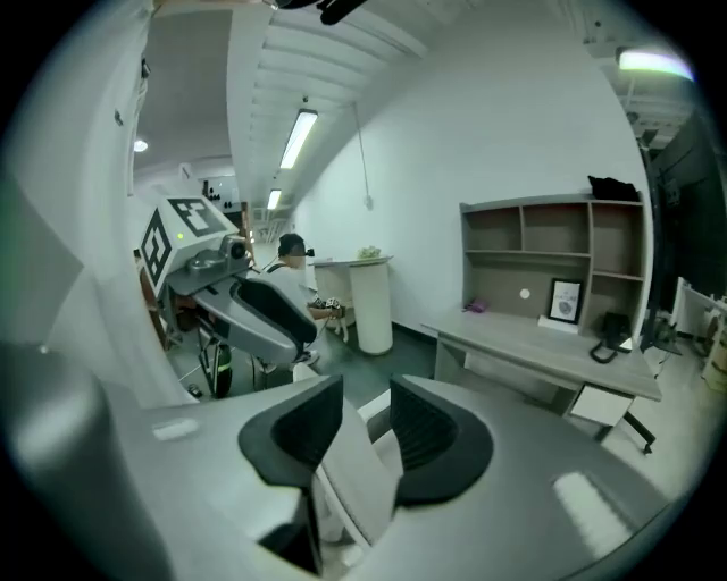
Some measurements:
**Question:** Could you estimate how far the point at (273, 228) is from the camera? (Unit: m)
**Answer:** 4.731 m.

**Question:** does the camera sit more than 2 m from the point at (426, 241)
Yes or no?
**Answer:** No.

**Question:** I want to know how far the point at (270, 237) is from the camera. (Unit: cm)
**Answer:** 475.3 cm.

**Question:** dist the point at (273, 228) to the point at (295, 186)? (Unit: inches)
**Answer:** 67.2 in.

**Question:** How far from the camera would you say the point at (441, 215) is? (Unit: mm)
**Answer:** 1057 mm.

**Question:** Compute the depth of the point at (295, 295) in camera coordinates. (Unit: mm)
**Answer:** 196 mm.

